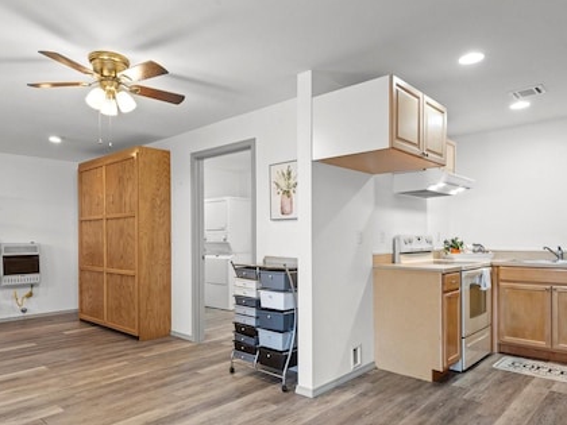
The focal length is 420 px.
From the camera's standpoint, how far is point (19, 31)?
2.56 metres

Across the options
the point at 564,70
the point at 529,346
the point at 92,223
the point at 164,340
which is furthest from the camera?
the point at 92,223

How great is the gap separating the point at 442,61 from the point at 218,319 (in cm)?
446

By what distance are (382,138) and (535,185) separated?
285cm

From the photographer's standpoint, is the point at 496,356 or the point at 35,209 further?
the point at 35,209

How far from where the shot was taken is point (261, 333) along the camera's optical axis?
345cm

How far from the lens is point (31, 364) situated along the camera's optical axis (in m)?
3.83

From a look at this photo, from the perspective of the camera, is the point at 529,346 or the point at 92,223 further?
the point at 92,223

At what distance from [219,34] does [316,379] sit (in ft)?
8.20

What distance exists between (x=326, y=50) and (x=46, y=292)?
18.7 feet

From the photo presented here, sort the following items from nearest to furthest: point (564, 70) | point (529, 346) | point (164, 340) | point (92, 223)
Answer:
point (564, 70)
point (529, 346)
point (164, 340)
point (92, 223)

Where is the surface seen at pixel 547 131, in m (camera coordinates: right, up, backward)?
(2.87, 0.87, -4.67)

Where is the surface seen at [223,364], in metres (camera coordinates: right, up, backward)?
(-0.57, -1.44, -3.83)

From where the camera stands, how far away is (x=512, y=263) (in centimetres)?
419

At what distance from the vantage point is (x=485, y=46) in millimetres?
2864

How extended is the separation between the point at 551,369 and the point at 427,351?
131 centimetres

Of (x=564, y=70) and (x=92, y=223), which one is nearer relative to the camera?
(x=564, y=70)

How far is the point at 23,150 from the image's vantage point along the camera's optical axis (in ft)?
19.2

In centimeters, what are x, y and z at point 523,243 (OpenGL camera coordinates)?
(271, -36, -476)

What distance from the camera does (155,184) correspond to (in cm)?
503

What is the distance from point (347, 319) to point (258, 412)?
1.09 meters

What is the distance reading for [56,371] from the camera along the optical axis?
3.63m

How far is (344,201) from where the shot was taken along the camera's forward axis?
351cm
